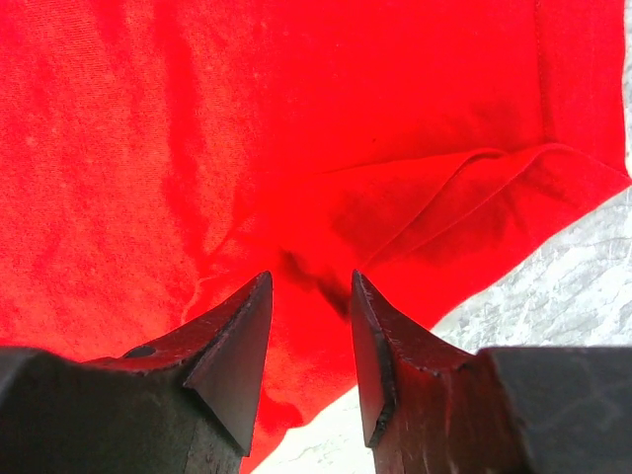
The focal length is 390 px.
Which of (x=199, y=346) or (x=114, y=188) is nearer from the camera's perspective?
(x=199, y=346)

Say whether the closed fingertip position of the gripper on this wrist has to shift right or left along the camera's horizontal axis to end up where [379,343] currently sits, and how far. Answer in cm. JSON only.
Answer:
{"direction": "right", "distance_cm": 1.7}

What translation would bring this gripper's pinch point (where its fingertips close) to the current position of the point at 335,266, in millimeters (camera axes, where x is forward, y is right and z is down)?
(13, 10, -6)

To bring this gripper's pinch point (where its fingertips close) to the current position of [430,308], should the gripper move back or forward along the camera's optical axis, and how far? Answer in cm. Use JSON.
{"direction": "forward", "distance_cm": 2.8}

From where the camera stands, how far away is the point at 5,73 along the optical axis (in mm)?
130

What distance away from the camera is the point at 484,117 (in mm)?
149

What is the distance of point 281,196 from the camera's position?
15.3 cm

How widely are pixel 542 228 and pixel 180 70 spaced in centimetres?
15.6

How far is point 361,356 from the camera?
10.4 centimetres

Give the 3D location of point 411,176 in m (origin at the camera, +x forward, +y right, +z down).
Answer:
(0.149, 0.033, -0.023)

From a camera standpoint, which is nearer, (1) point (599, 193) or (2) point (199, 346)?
(2) point (199, 346)

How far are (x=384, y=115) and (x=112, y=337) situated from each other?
153mm

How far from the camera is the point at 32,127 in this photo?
0.452 ft

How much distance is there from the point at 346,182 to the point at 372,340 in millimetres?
79

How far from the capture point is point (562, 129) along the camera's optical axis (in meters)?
0.15

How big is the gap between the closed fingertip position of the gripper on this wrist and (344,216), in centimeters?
2.9

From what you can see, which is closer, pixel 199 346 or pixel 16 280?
pixel 199 346

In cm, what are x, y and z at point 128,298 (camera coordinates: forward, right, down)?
(16.7, -8.5, 2.8)

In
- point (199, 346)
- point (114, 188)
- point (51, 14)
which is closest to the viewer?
point (199, 346)

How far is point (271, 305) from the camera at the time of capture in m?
0.14

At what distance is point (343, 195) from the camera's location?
150 millimetres

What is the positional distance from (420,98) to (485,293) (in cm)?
9.7

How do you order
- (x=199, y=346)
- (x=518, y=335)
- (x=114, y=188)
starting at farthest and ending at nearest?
1. (x=518, y=335)
2. (x=114, y=188)
3. (x=199, y=346)

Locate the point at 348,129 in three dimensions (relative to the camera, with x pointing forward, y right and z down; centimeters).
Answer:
(14.7, 0.9, -4.0)

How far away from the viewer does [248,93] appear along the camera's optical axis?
140 mm

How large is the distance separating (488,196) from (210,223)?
112 millimetres

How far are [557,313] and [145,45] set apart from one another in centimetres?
21.5
